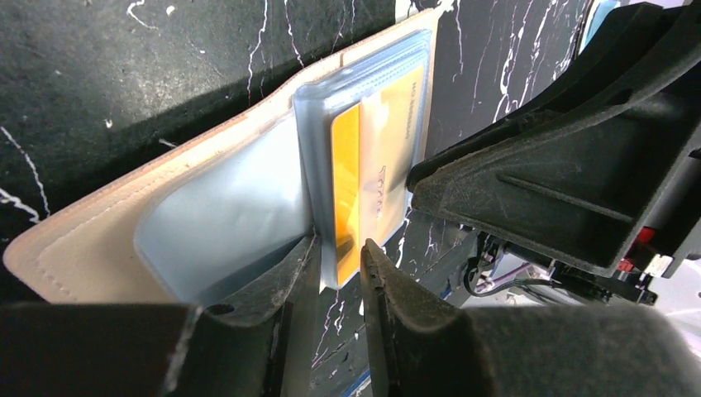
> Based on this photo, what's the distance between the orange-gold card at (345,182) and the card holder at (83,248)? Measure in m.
0.082 meters
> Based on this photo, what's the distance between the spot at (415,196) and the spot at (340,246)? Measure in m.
0.037 meters
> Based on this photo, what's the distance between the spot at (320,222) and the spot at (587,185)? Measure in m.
0.104 meters
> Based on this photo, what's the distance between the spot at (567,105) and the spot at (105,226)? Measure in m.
0.178 meters
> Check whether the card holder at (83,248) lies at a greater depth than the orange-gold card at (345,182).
no
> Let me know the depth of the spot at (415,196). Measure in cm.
14.9 centimeters
